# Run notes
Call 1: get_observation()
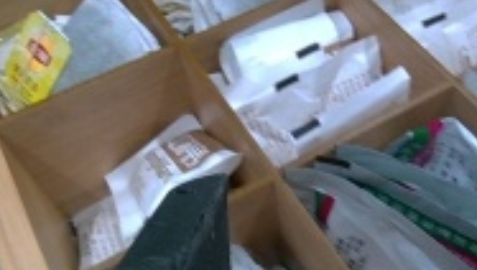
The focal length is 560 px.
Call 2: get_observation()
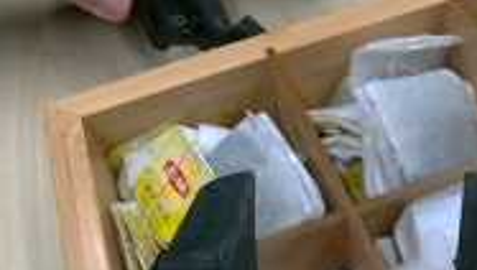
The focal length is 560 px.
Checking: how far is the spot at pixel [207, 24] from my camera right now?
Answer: 253 millimetres.
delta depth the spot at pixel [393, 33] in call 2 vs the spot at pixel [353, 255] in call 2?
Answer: 42 millimetres.
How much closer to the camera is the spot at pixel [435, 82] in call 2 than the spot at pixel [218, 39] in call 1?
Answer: 32 millimetres.
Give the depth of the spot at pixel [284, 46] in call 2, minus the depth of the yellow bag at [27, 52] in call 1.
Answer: -37 millimetres.
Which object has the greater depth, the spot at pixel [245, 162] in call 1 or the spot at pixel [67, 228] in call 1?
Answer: The spot at pixel [67, 228] in call 1.
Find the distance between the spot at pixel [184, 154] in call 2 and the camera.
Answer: 186 millimetres.
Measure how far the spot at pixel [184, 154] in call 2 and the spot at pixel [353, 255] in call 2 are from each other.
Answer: 64 millimetres.
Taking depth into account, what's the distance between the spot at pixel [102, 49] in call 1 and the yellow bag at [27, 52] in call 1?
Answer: 38 millimetres.
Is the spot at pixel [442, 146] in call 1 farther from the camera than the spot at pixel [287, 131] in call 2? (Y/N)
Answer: N.
